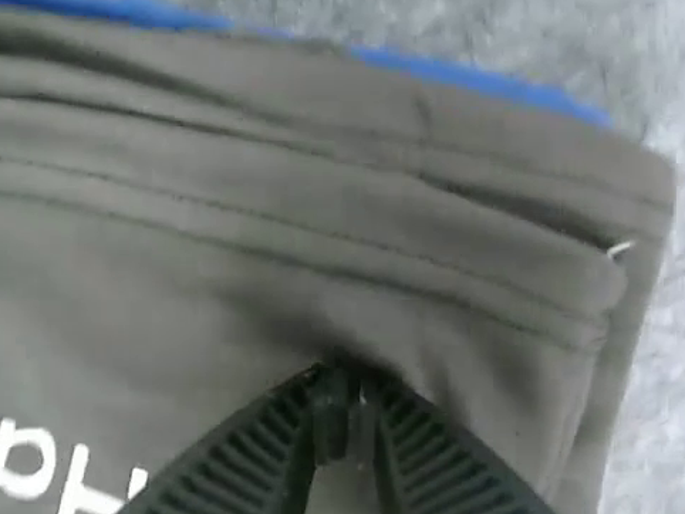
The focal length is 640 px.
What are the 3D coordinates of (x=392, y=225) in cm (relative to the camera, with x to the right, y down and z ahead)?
(1.1, -0.7, 14.0)

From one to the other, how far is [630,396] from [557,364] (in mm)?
45

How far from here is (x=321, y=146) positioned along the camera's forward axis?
0.141 metres

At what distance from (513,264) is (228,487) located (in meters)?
0.078

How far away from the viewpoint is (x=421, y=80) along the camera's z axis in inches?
5.53

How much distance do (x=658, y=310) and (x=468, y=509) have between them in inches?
4.21

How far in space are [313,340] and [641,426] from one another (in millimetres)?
100

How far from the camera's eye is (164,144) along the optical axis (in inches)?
5.46

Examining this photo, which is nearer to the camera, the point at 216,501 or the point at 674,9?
the point at 216,501

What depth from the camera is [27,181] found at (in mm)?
138

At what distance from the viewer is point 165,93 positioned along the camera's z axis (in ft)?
0.455

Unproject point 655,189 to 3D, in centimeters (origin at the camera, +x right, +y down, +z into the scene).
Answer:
(7.2, -1.6, 14.3)

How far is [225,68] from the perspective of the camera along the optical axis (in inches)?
5.43

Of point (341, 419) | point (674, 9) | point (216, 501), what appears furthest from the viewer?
point (674, 9)

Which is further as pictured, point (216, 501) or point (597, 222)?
point (597, 222)

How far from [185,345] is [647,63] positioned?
5.21 inches

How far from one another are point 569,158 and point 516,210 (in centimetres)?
1.7

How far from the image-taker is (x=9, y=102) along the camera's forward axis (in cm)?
13.7

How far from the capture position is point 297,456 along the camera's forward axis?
10.7 cm

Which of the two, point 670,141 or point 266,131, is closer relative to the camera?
point 266,131

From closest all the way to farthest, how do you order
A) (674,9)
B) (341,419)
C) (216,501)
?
1. (216,501)
2. (341,419)
3. (674,9)

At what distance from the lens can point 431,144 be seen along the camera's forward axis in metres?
0.141

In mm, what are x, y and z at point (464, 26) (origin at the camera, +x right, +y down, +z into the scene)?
(30, -57, 159)
